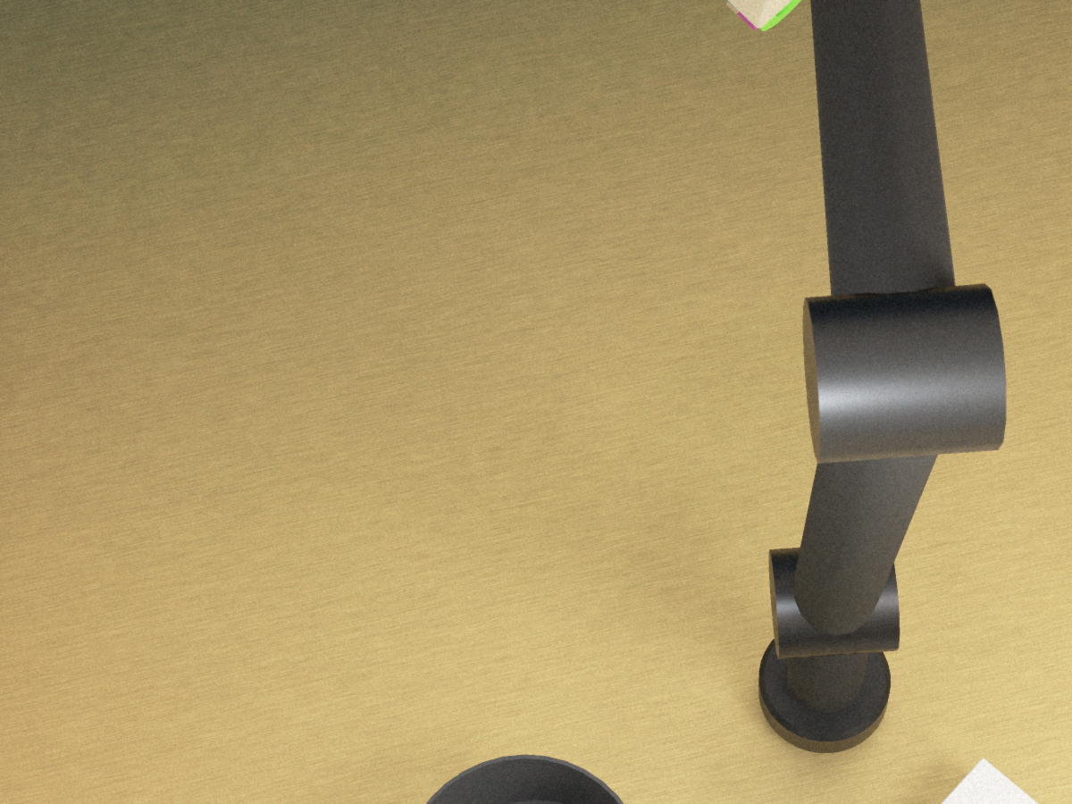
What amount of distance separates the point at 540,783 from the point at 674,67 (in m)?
0.662

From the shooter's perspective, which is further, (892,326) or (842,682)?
(842,682)

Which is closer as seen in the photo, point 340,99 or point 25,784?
point 25,784

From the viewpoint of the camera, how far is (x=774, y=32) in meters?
1.881

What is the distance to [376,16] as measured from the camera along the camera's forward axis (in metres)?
1.925

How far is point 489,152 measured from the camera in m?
1.849

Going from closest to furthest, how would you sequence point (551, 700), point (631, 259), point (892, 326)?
point (892, 326) < point (551, 700) < point (631, 259)

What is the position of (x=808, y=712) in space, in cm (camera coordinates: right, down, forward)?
(19.8, 22.5, 156.3)

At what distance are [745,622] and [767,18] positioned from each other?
0.483m

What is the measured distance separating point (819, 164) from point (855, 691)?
48.9 cm

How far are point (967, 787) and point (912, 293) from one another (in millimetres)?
670

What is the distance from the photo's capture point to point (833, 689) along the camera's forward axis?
1.515 meters

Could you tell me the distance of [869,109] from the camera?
3.367 ft

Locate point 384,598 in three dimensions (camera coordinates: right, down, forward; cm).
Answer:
(-11.7, 15.2, 166.8)

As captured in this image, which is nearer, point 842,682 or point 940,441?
point 940,441

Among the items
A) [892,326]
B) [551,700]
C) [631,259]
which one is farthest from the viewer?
[631,259]

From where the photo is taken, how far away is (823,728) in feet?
5.106

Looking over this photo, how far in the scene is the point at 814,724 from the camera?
1.558 metres

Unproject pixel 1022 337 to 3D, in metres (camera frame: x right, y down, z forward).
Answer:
(0.389, -0.052, 1.726)

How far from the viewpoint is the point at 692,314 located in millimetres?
1760

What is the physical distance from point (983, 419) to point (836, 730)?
676 millimetres

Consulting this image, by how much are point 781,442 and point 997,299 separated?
21.7 centimetres

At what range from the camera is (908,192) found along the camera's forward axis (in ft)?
3.240
